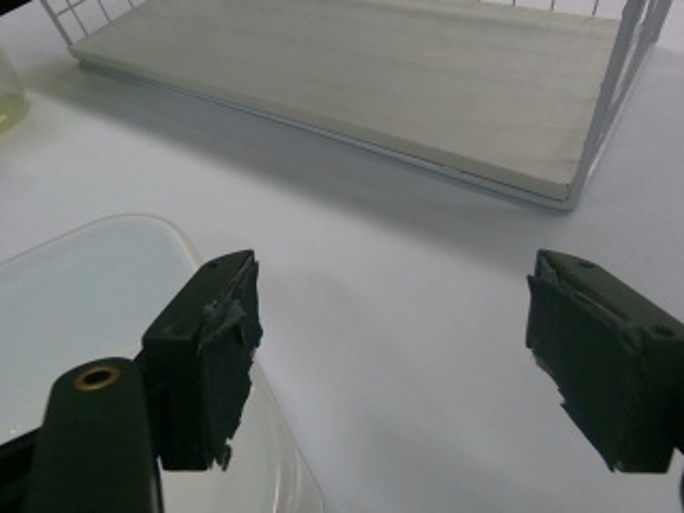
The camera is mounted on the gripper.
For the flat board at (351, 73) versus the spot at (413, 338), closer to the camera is the spot at (413, 338).
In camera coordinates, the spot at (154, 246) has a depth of 9.5 inches.
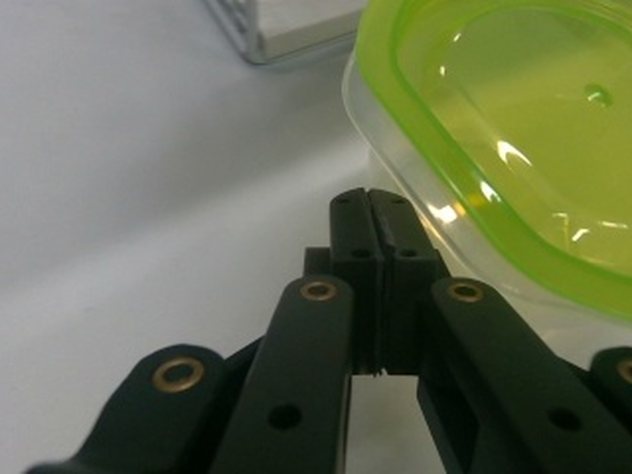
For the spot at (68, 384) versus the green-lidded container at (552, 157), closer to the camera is the spot at (68, 384).
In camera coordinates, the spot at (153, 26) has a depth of 6.8 inches.
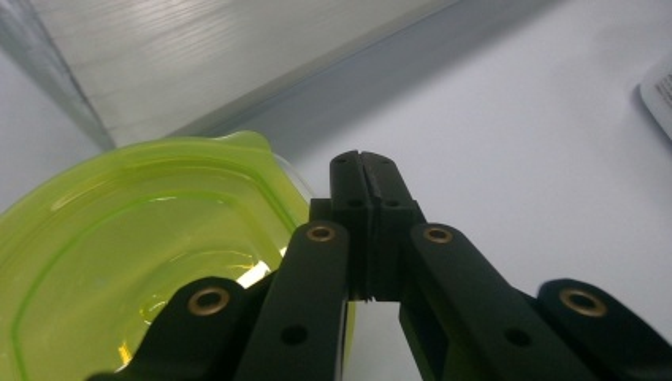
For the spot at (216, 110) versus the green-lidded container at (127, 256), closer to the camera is the green-lidded container at (127, 256).
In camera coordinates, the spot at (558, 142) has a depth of 8.0 inches.
